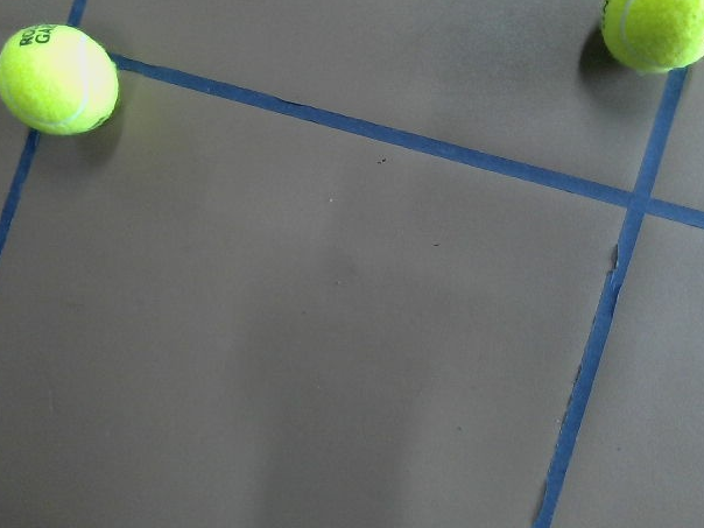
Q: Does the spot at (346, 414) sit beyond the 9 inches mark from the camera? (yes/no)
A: Yes
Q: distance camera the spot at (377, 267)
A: 13.7 inches
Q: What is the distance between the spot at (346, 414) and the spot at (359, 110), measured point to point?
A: 7.8 inches
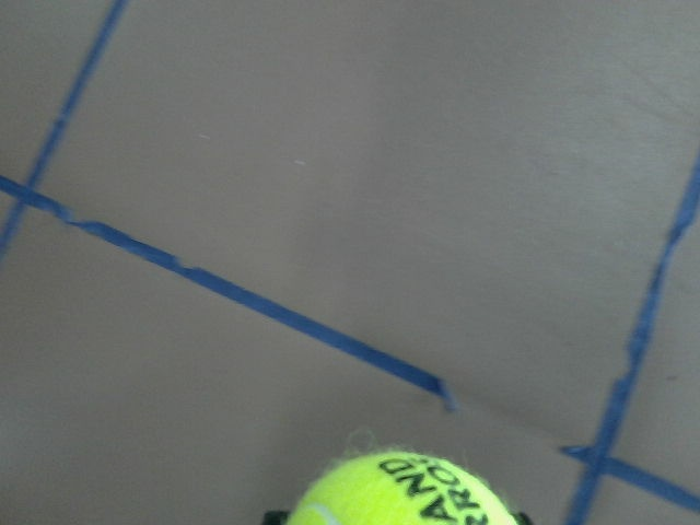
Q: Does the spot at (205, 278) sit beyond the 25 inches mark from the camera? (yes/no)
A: No
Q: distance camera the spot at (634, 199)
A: 11.5 inches
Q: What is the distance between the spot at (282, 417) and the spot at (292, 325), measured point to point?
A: 2.2 inches
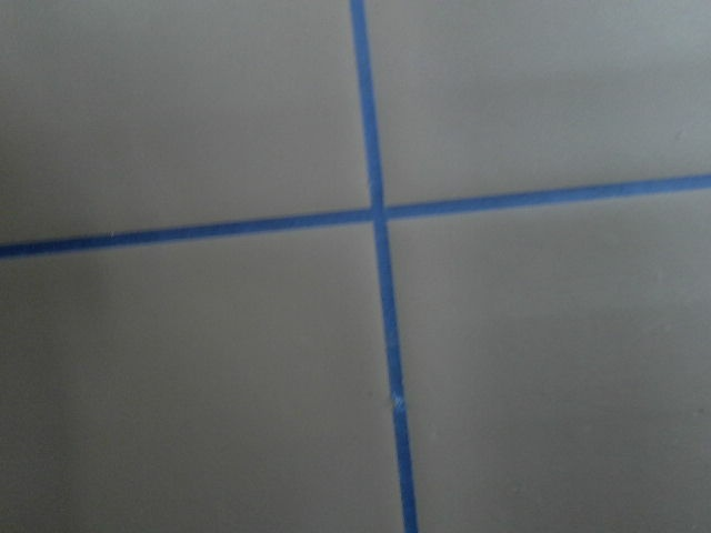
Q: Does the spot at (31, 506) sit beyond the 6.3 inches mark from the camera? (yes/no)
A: Yes
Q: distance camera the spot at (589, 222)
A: 14.0 inches
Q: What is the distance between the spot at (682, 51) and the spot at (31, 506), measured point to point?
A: 22.3 inches
